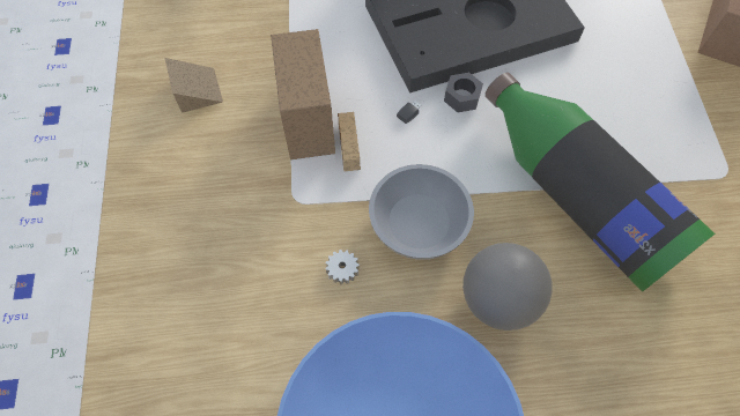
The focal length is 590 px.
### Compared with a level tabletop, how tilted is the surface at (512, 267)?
6 deg.

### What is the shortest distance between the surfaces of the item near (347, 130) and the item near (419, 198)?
3.1 centimetres.

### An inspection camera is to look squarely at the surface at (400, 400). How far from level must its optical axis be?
90 deg.

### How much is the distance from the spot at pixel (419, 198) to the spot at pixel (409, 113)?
8.8 centimetres.

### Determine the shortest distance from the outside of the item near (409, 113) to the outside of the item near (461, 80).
2.4 centimetres.

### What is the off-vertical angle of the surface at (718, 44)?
0 deg.

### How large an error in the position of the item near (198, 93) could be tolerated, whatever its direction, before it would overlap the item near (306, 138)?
5.7 centimetres.

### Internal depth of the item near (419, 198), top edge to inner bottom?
2.3 centimetres.

